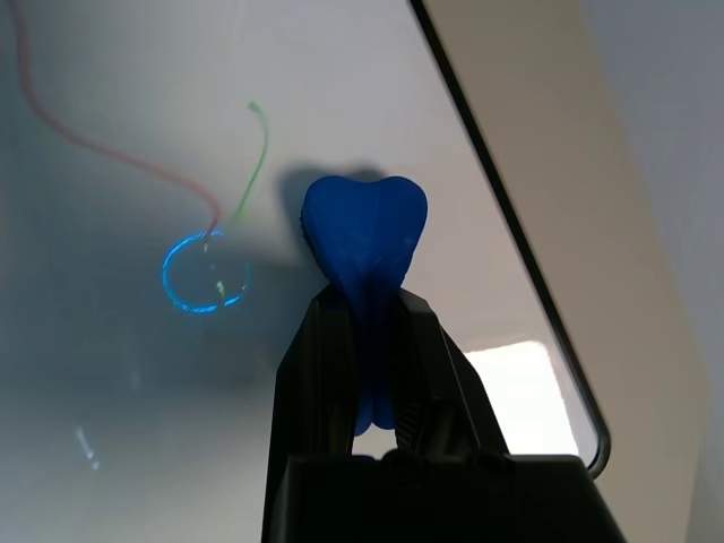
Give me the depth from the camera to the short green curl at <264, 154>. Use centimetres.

It's 15.8 cm away.

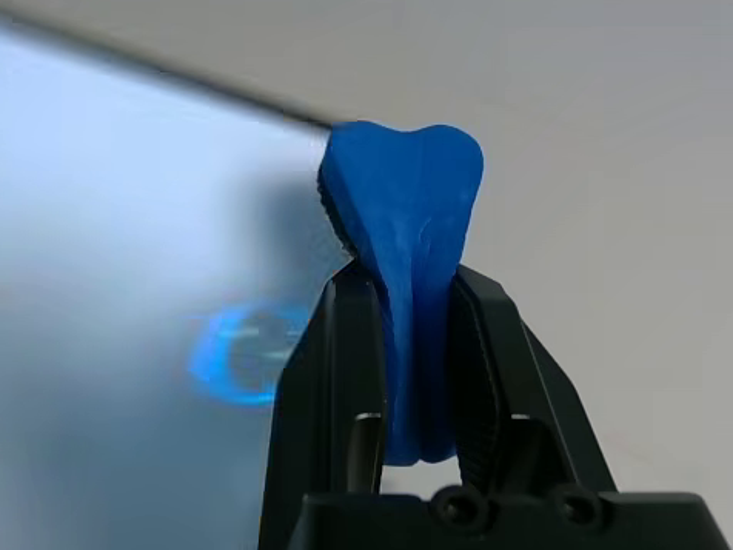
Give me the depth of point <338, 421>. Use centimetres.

It's 8.8 cm away.

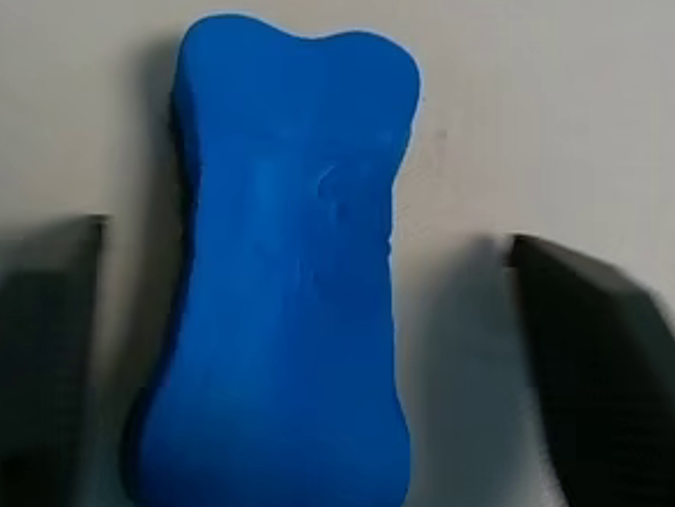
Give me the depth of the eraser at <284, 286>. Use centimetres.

It's 12.1 cm away.

